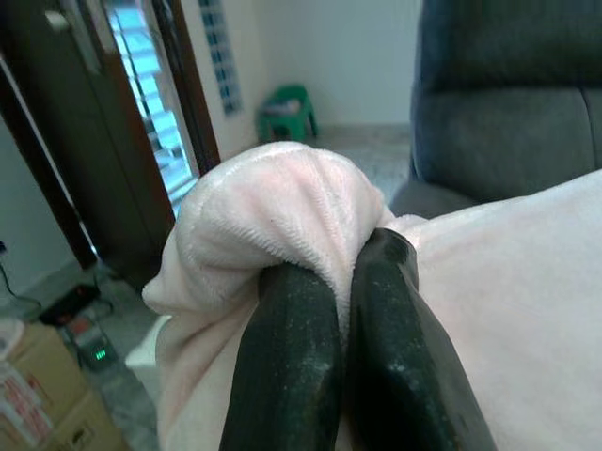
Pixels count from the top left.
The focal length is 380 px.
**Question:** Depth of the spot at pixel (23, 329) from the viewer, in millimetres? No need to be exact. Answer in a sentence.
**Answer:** The spot at pixel (23, 329) appears at a camera distance of 737 millimeters.

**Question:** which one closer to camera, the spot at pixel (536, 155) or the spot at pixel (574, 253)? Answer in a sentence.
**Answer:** Of the two, the spot at pixel (536, 155) and the spot at pixel (574, 253), the one nearest the camera is the spot at pixel (574, 253).

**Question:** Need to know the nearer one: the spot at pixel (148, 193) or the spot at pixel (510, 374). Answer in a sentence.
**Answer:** Comparing how far the spot at pixel (148, 193) and the spot at pixel (510, 374) are from the camera, the nearer is the spot at pixel (510, 374).

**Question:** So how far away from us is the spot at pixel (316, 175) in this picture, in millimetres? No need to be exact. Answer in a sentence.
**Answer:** The range from the camera to the spot at pixel (316, 175) is 76 millimeters.

